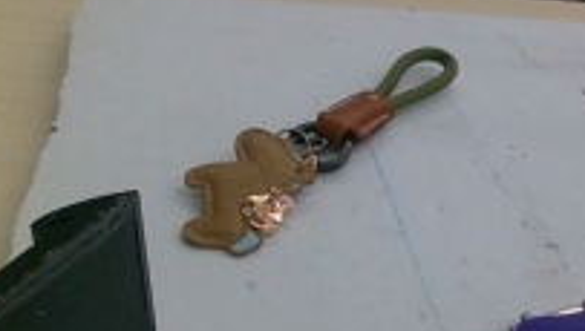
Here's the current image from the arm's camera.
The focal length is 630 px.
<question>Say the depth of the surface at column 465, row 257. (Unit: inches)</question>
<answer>Approx. 9 inches</answer>
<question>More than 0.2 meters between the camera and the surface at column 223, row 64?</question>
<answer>Yes</answer>
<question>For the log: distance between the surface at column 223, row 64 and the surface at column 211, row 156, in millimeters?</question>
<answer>Approx. 73 millimeters</answer>
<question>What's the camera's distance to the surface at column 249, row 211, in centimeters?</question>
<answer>Approx. 23 centimeters</answer>
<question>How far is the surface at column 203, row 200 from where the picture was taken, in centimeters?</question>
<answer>Approx. 24 centimeters</answer>
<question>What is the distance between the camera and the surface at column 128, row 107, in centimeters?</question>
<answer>Approx. 28 centimeters</answer>
